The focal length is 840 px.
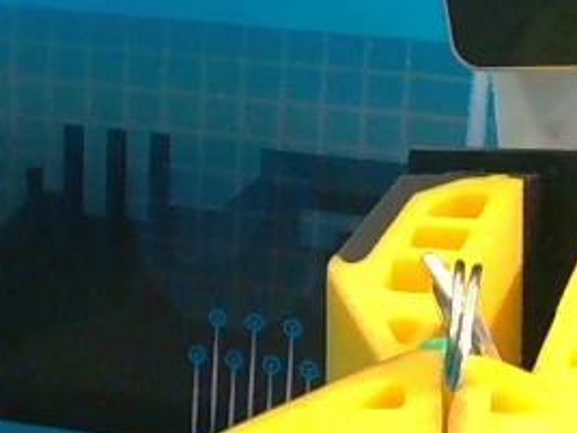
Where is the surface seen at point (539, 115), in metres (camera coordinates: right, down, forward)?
(0.055, -0.022, 0.177)

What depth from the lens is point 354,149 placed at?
74.7 centimetres

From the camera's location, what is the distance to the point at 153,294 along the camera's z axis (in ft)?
2.769

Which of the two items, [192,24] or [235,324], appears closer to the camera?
[192,24]

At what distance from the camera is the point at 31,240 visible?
868mm

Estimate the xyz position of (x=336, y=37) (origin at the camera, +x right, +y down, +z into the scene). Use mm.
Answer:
(42, -156, 724)

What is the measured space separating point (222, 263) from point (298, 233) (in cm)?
8.0

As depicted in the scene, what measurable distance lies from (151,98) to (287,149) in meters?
0.135

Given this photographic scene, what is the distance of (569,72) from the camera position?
0.556 ft

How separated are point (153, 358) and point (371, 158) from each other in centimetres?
29.5

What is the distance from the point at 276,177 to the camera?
776 millimetres

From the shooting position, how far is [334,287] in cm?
13.2

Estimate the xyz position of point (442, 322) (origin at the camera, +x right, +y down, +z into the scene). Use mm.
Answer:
(21, 14, 116)

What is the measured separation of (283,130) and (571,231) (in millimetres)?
604

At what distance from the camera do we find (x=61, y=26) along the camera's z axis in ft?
2.621

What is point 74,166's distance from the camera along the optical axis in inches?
32.81

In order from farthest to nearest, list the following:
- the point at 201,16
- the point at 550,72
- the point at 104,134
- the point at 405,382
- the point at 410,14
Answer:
the point at 104,134, the point at 201,16, the point at 410,14, the point at 550,72, the point at 405,382

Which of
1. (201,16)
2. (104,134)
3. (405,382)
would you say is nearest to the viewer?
(405,382)

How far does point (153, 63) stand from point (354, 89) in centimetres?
18.7

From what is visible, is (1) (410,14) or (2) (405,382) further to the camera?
(1) (410,14)

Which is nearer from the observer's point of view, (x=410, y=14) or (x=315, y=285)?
(x=410, y=14)

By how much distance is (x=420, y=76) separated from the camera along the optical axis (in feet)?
2.334

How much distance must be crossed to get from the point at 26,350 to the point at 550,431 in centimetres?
87.9
